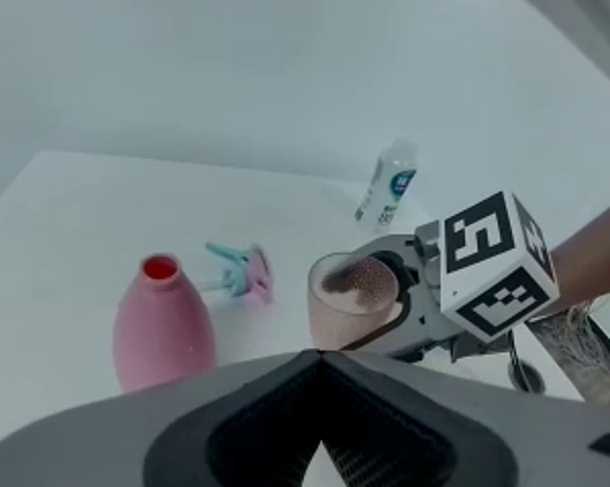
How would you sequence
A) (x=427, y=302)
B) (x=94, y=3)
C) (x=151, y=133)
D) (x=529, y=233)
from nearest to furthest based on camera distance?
(x=529, y=233)
(x=427, y=302)
(x=94, y=3)
(x=151, y=133)

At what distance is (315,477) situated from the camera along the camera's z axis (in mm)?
237

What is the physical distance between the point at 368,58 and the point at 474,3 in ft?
0.94

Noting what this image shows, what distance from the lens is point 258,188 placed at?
561 millimetres

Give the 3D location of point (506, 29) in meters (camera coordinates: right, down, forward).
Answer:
(0.485, -0.503, 0.543)

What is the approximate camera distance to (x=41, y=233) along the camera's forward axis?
337 millimetres

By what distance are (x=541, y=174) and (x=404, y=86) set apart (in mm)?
703

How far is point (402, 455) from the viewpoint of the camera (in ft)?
0.22

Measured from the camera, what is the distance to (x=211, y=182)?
0.54 m

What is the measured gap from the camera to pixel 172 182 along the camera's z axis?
50.2 centimetres

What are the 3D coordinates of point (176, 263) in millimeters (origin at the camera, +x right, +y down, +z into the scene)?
(-80, 14, 186)

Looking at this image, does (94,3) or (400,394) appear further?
(94,3)

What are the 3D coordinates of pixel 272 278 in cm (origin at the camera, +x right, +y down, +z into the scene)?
(-4.2, 4.5, 40.0)

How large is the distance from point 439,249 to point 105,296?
13.21 inches

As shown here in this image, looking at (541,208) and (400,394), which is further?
(541,208)

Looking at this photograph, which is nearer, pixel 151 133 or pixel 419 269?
pixel 419 269

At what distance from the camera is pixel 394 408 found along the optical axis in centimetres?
7.1

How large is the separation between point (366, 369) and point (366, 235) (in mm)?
448

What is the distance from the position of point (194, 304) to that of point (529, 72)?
944mm

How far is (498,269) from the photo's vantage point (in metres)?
0.17

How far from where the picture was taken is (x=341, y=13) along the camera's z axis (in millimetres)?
476

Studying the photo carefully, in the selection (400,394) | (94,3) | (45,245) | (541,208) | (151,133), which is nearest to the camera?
(400,394)

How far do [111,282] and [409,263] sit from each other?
32.1cm
